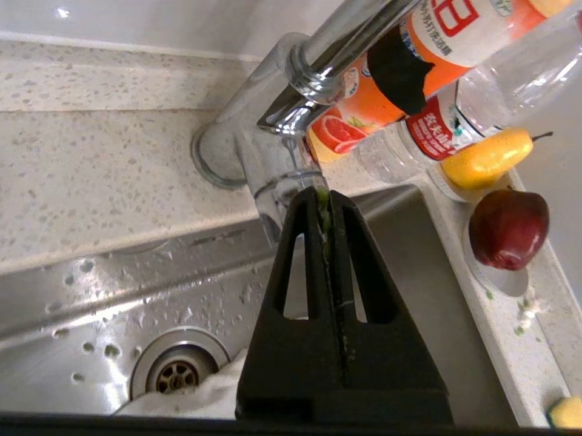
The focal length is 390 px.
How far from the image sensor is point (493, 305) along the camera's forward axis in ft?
1.40

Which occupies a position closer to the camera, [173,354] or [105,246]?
[105,246]

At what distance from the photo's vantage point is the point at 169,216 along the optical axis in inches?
9.66

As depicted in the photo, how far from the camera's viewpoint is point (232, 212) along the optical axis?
272mm

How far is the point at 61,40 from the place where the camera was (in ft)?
0.59

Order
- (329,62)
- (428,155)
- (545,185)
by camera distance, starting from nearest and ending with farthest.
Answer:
1. (329,62)
2. (428,155)
3. (545,185)

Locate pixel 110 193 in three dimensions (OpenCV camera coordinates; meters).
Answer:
(-0.106, -0.015, 0.228)

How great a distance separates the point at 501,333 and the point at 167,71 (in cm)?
40.9

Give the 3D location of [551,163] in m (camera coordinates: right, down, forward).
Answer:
(0.298, -0.063, 0.446)

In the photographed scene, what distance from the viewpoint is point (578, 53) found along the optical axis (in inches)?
10.04

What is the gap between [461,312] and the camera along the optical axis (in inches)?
17.05

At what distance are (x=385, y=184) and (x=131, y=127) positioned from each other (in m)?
0.24

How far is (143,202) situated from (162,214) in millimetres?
13

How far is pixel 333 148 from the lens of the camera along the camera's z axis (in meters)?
0.31

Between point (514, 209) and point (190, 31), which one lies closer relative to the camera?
point (190, 31)

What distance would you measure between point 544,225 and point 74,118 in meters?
0.42

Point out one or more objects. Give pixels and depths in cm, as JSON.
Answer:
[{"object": "tap", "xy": [284, 115], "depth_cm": 20.4}]

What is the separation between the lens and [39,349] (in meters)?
0.34
